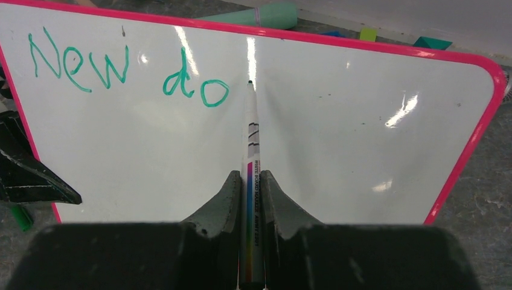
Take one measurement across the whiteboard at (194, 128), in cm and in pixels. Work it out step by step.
Physical size: about 42.2 cm
Edge pixels: (18, 108), (466, 161)
Size in pixels = sqrt((466 - 18)^2 + (161 - 108)^2) = 451 px
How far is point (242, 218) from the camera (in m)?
0.108
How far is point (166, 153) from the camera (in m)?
0.254
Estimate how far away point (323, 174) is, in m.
0.224
